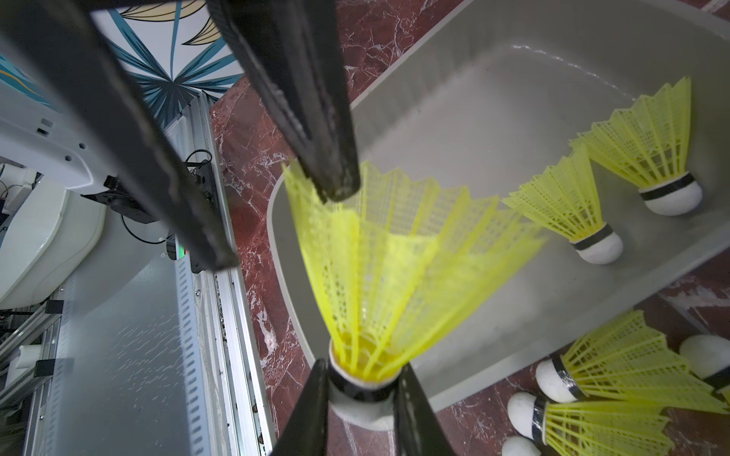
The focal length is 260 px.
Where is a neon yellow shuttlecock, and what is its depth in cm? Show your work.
Position in the image: (619, 363)
Edge pixels: (631, 400), (637, 311)
Size in pixels = sqrt((637 - 631)^2 + (400 - 311)^2) = 89 px
True size ≈ 5.2 cm
Distance = focal length * true size / size in pixels = 260 * 5.2 / 89 = 15.2 cm
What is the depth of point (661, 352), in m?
0.137
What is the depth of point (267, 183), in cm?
40.4
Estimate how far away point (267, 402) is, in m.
0.298
